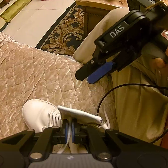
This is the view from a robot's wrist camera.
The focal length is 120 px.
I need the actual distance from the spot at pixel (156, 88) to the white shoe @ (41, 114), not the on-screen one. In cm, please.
28.5 centimetres
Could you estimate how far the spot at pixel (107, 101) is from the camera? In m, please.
0.340 metres
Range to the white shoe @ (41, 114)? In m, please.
0.260 metres
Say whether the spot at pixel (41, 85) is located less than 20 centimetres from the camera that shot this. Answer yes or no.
no
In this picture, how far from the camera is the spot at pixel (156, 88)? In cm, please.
23.8 centimetres
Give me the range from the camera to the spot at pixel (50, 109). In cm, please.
26.6 centimetres
